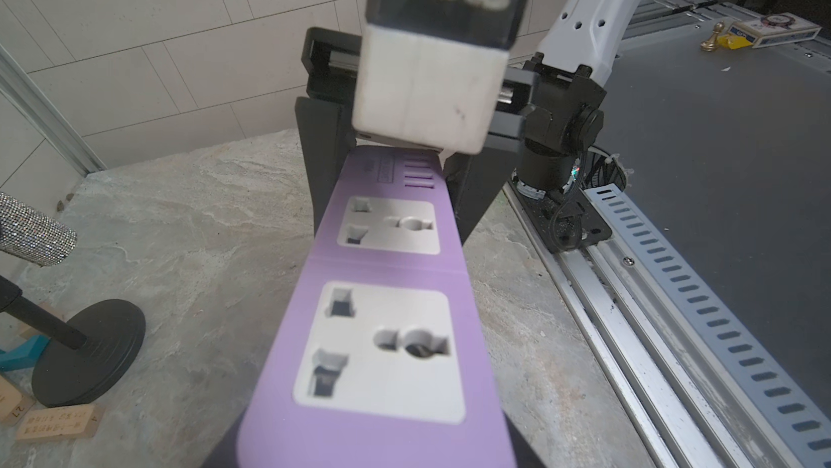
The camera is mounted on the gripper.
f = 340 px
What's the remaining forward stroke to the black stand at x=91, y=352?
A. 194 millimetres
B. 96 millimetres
A
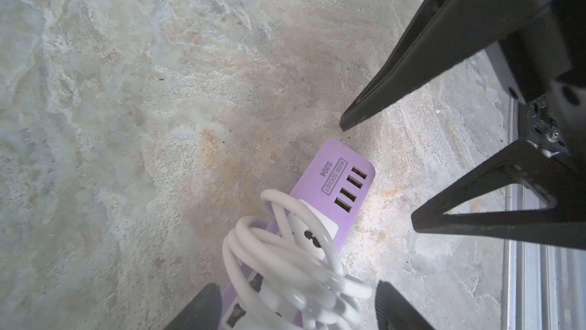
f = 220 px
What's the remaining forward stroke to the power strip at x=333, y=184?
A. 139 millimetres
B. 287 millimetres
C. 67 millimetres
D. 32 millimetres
C
